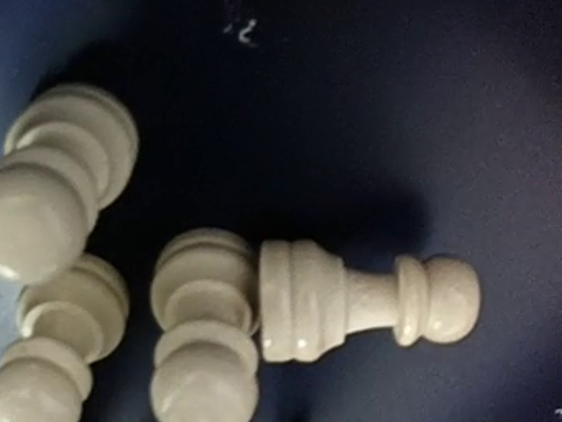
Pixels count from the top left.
- If you measured straight from the dark blue tray located at (451, 107) to the surface at (92, 329) with a ruler, what would you get?
- 5 centimetres
- At what distance from the camera does the dark blue tray located at (451, 107) appear?
- 7 centimetres
- What's the depth of the surface at (426, 127) in this frame?
- 7 centimetres
- Where along the depth axis is the surface at (314, 373), counting from the camera?
- 9 centimetres
